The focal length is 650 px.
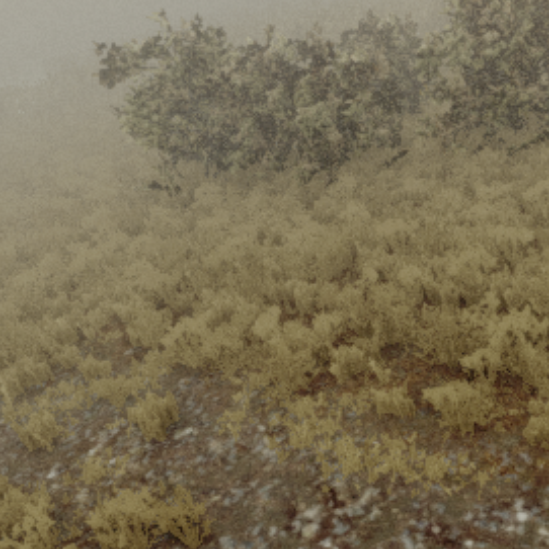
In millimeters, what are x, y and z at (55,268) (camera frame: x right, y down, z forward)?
(-3802, -103, 12116)

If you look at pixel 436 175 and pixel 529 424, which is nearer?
pixel 529 424

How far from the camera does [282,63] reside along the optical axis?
13.3m

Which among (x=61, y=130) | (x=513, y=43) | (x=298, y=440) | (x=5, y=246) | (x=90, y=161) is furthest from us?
(x=61, y=130)

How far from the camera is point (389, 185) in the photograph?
39.4 ft

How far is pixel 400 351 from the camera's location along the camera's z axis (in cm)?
759

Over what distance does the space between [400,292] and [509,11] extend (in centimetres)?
624

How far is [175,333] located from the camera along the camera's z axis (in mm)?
8345

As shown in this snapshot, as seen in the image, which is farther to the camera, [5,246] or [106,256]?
[5,246]

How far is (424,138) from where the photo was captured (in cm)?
1270

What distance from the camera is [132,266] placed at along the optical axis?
11.1 meters

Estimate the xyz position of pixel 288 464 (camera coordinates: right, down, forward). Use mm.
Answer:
(170, 1886, 6428)

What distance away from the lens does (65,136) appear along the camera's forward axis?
24.1 meters

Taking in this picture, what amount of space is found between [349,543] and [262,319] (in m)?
3.50

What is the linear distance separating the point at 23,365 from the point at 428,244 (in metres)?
5.77

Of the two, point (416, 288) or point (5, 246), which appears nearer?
point (416, 288)

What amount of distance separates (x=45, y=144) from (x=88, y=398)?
16.1m

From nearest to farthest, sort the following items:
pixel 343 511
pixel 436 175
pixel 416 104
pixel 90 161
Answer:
pixel 343 511, pixel 436 175, pixel 416 104, pixel 90 161

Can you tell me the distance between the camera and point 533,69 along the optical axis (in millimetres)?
11319

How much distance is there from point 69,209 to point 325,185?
5.75 meters

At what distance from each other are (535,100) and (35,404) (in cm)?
952

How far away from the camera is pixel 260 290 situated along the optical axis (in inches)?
371

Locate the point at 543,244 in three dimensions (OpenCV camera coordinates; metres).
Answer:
(3.59, -0.40, 8.22)
